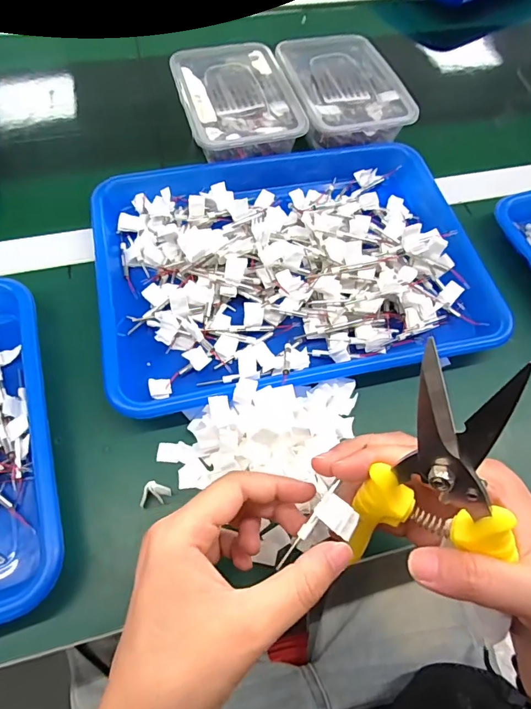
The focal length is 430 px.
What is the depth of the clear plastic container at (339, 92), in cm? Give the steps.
Edges: (276, 46), (417, 119)
Real size ≈ 18.2 cm
Apparent size = sqrt((417 - 276)^2 + (119 - 46)^2) = 159 px
Depth = focal length * real size / apparent size = 430 * 18.2 / 159 = 49.2 cm
